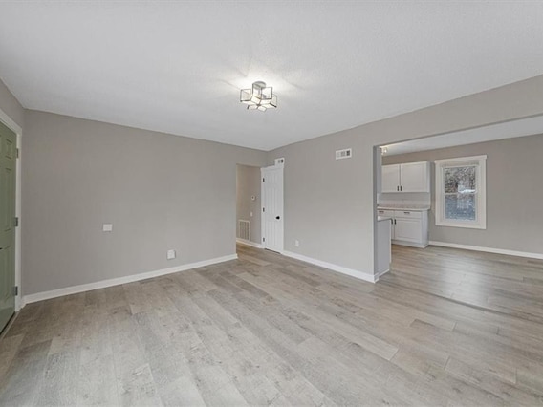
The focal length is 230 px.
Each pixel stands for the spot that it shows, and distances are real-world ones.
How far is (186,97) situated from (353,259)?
11.4ft

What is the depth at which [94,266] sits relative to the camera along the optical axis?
11.9ft

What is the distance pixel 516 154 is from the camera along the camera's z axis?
15.8 ft

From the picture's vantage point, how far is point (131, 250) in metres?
3.95

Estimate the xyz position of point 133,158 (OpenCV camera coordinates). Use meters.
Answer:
(-2.27, -0.75, 3.97)

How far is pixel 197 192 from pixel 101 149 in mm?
1606

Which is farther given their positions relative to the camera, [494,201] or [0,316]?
[494,201]

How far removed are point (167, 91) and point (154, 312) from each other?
8.43 ft

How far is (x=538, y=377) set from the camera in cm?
165

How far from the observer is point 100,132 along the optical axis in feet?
12.1

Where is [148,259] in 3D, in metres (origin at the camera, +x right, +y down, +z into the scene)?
(-2.09, 0.96, 4.10)

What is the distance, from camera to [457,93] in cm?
253

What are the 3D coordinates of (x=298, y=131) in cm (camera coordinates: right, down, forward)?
(51, -132, 423)

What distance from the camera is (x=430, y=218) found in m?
6.12

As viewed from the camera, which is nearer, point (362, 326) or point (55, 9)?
point (55, 9)

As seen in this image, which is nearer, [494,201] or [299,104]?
[299,104]

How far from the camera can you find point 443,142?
5291 mm

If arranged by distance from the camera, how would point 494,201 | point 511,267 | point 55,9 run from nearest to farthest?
point 55,9 < point 511,267 < point 494,201

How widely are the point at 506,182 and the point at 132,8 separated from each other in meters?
7.07

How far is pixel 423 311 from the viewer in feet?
8.75

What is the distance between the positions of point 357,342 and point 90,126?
4.54 metres

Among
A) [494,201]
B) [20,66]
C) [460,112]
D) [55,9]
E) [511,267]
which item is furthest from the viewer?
[494,201]

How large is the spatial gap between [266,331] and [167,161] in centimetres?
333
